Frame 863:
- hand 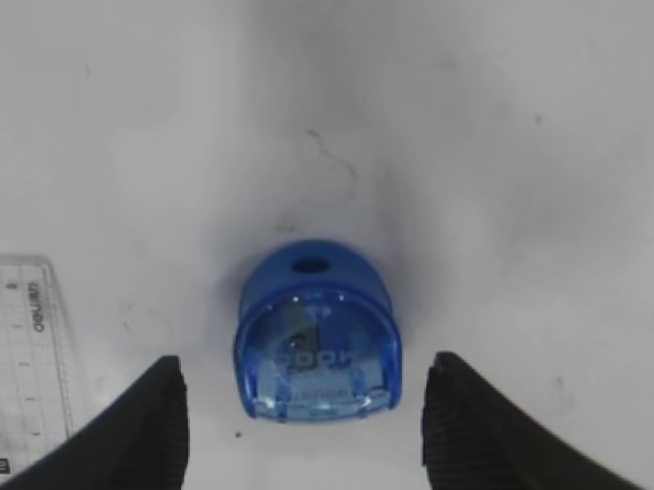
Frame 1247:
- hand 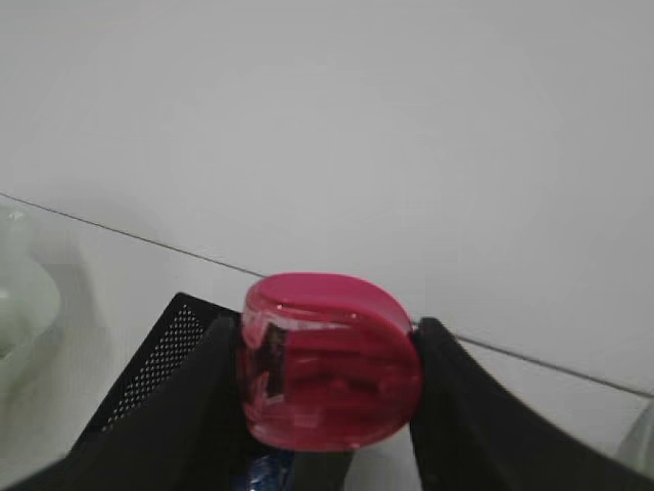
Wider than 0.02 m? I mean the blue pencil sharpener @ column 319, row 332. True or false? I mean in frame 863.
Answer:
True
